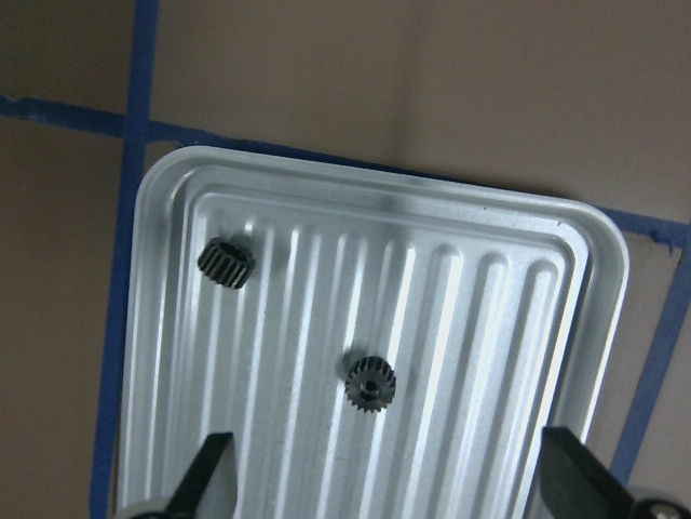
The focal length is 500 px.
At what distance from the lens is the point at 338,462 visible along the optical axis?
23.5cm

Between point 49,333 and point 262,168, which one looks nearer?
point 262,168

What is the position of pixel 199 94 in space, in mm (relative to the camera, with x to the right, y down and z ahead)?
(-62, -68, 208)

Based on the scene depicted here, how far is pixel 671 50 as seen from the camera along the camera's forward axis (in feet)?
0.630

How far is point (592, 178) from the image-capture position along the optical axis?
204mm

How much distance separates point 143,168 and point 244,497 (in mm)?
161

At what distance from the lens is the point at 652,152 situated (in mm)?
200

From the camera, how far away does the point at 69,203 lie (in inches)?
8.71

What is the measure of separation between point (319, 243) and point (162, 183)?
0.069 meters

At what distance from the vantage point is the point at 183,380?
23.3 centimetres

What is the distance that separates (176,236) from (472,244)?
0.416ft

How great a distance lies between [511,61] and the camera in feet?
0.647

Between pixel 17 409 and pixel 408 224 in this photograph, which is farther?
pixel 17 409

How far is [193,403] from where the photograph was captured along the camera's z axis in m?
0.235

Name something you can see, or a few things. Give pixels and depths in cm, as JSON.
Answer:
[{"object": "gear", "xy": [371, 384], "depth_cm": 21.8}, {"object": "tray", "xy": [600, 282], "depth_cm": 20.8}]

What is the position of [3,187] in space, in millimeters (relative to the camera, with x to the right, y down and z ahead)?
(-153, -32, 222)

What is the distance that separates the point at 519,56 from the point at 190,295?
170 mm

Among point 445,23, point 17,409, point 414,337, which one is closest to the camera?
point 445,23
